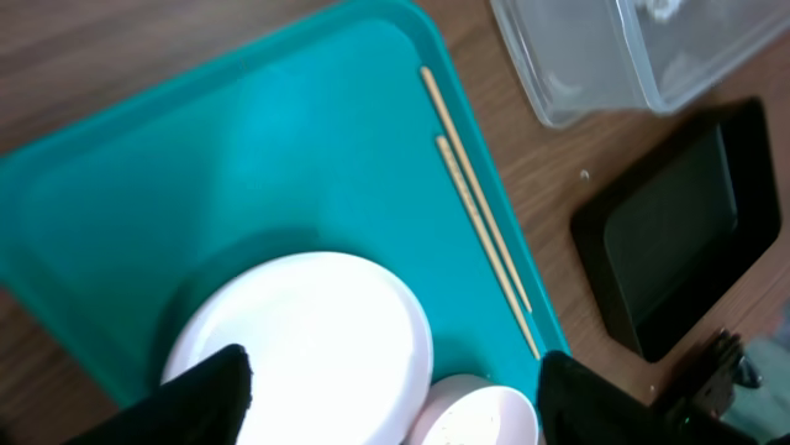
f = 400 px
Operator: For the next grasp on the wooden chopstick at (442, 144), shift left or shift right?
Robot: Right, judging by the image.
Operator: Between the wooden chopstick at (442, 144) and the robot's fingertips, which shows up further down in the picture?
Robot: The robot's fingertips are further down in the picture.
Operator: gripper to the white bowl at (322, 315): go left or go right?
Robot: Left!
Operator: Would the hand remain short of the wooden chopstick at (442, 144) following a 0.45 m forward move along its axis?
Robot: nope
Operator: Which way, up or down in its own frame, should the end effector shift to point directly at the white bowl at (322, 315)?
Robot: Go down.
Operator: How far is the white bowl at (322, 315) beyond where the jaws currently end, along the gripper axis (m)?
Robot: Roughly 0.161 m ahead of the tips.
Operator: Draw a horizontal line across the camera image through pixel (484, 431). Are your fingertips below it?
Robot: Nope.
